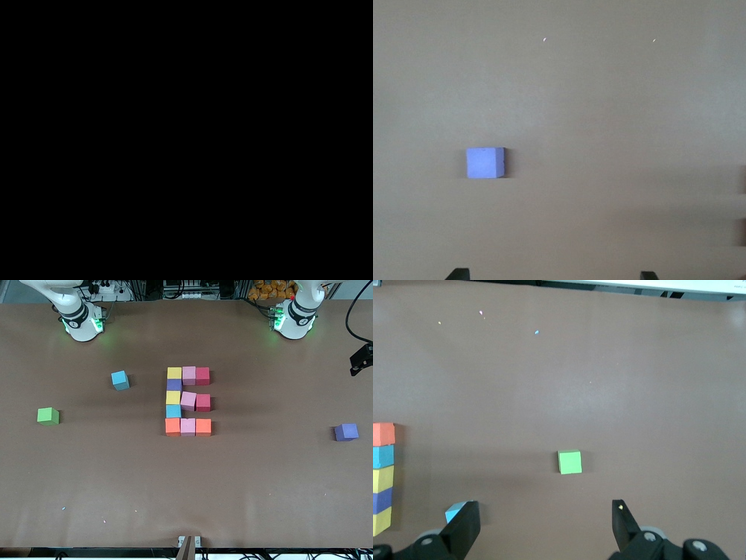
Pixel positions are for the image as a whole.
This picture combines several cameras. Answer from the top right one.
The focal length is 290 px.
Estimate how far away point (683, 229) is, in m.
0.627
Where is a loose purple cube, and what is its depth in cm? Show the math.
Pixel: (486, 162)
Endpoints: (466, 162), (504, 162)
Size in the image = 504 − 466 = 38 px
Actual size ≈ 7.5 cm
Depth = focal length × actual size / size in the image = 290 × 7.5 / 38 = 57.2 cm
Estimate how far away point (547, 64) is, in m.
0.592
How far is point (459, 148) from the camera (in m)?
0.623
